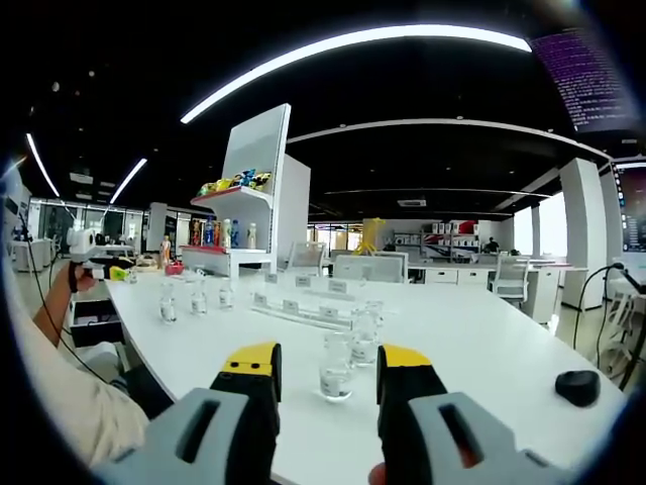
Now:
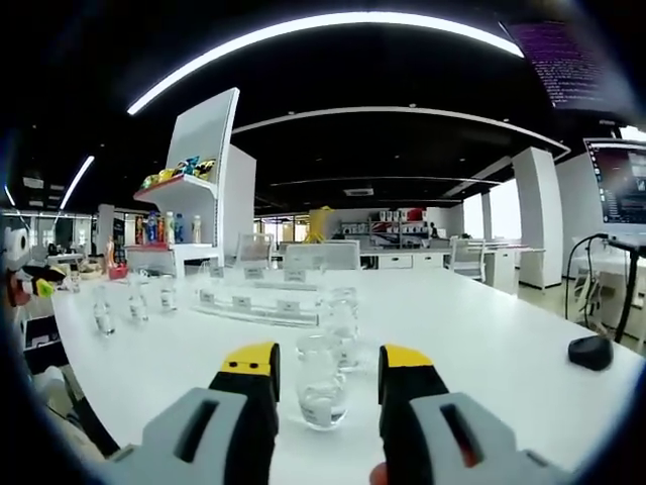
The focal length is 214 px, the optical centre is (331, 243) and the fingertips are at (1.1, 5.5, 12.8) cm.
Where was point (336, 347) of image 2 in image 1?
[351, 343]
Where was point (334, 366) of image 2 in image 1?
[348, 354]
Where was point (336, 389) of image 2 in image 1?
[347, 373]
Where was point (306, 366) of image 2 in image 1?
[325, 351]
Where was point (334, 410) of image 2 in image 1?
[341, 387]
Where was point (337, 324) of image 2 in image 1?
[362, 330]
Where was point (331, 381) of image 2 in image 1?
[344, 367]
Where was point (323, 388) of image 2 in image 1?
[338, 372]
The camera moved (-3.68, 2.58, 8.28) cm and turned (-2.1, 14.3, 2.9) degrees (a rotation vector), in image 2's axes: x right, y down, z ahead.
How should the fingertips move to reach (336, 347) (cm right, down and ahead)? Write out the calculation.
Same point in image 1: (351, 343)
Lens distortion: too large to triangulate
Estimated depth ≈ 16.1 cm
Right of the camera ≈ 0.4 cm
Down from the camera ≈ 8.6 cm
Offset = (right, down, depth) - fingertips = (0.4, 8.6, 16.1) - (1.1, 5.5, 12.8) = (-0.7, 3.1, 3.3) cm
Between the fingers? no
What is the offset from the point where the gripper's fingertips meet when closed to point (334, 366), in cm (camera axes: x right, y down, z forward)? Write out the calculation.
Same point in image 1: (348, 354)
Lens distortion: noticeable, but triangulation still works here
Without the rotation = (348, 354) rotated by (2.1, -14.3, -2.9) degrees = (300, 345)
Shift in x = 300 - 334 = -34 px
Pixels from centre = 300 - 331 = -31 px
Depth = (focal length · move right - pixels from centre · move ahead) / shift = (214 · (-3.68) - (-31) · 8.28) / (-34) = (-787.52 - (-256.68)) / (-34) = -530.84 / (-34) = 15.6 cm
Right of the camera ≈ 0.3 cm
Down from the camera ≈ 10.2 cm
Offset = (right, down, depth) - fingertips = (0.3, 10.2, 15.6) - (1.1, 5.5, 12.8) = (-0.8, 4.7, 2.8) cm
Between the fingers? no
